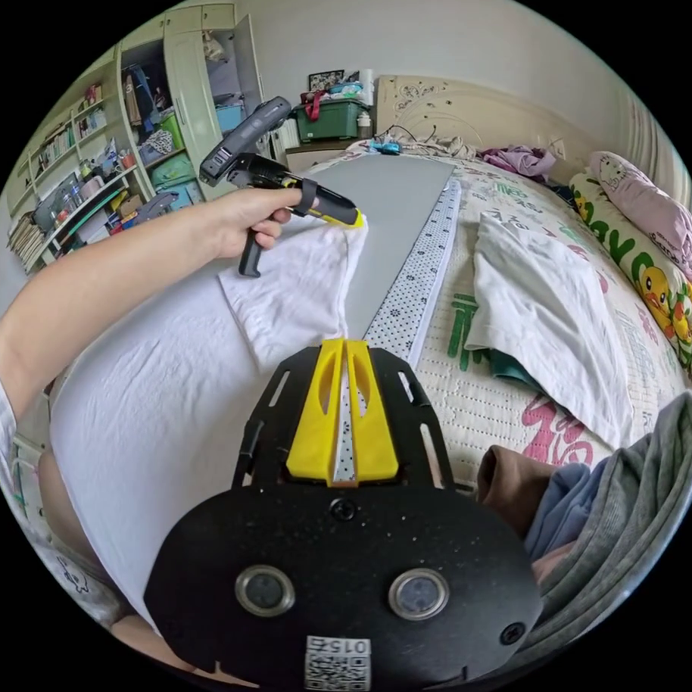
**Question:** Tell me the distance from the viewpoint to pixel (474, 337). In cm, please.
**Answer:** 17.3cm, roughly.

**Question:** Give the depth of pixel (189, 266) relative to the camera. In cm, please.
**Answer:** Pixel (189, 266) sits about 16.6cm away.

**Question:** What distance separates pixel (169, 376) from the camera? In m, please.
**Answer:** Maybe 0.179m.

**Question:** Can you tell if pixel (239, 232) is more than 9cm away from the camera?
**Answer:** Yes

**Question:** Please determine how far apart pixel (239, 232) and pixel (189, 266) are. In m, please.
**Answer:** Roughly 0.063m.

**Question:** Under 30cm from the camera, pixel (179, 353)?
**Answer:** Yes

